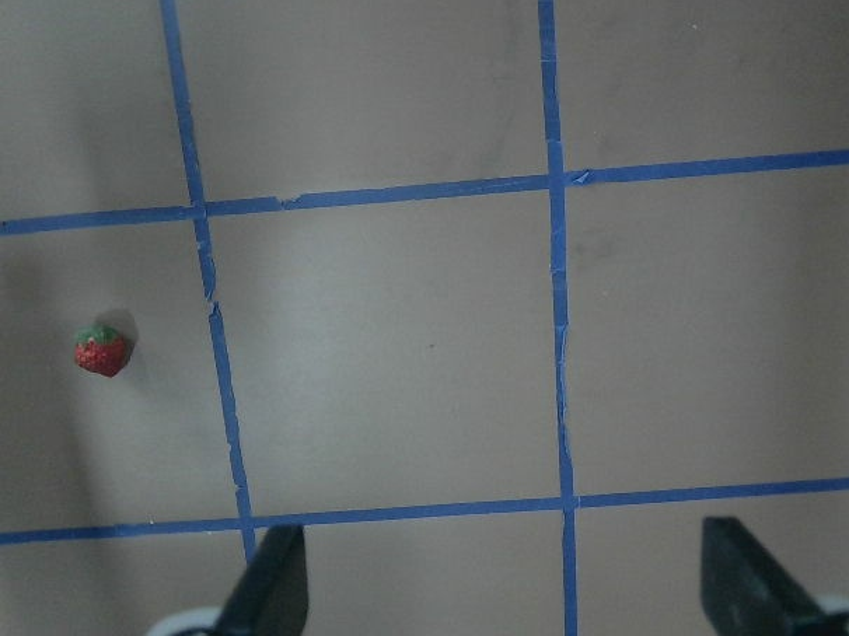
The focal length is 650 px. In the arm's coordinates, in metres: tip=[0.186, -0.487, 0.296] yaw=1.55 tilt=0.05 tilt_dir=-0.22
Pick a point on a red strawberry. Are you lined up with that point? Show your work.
Red strawberry: at (101, 349)
Where the gripper would land: (475, 319)
Error right in the image ≈ -0.254 m
Error up in the image ≈ -0.010 m
Image right, in the arm's axes = (cos(yaw), sin(yaw)) = (cos(1.55), sin(1.55)) = (0.021, 1.000)
Image up, in the arm's axes = (-sin(yaw), cos(yaw)) = (-1.000, 0.021)
Move = error right · image right + error up · image up = -0.254 · (0.021, 1.000) + (-0.010) · (-1.000, 0.021) = (0.005, -0.254) m
New position = tip + move = (0.186, -0.487) + (0.005, -0.254) = (0.191, -0.741) m
Distance to move = √(0.005² + (-0.254)²) = 0.254 m
Lined up (within 0.02 m)? 0.254 ≥ 0.02, so no
